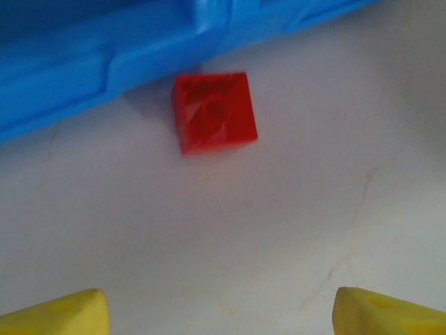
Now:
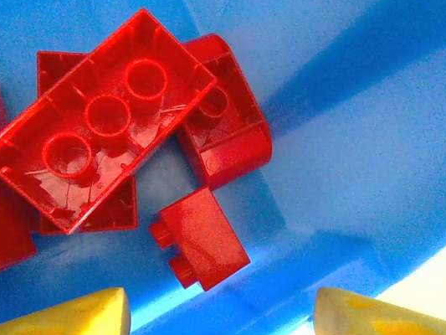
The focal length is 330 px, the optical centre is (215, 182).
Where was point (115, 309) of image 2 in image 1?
on the gripper
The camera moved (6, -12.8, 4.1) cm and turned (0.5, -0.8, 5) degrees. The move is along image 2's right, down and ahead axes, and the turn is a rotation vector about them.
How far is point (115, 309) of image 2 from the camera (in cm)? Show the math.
Match in image 1: it moves with the camera, so can't triangulate
Depth ≈ 8.5 cm
